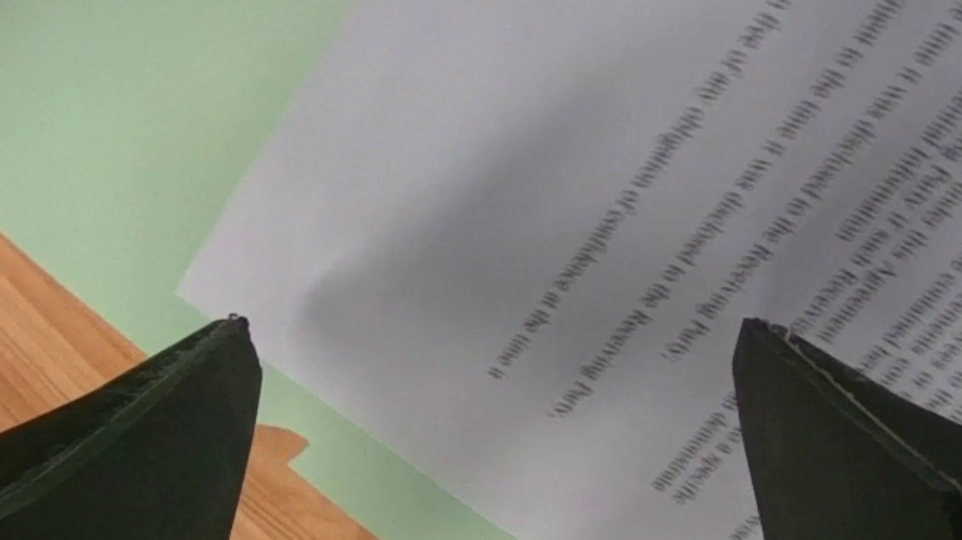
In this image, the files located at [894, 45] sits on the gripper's right.
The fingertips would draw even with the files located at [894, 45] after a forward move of 4 centimetres.
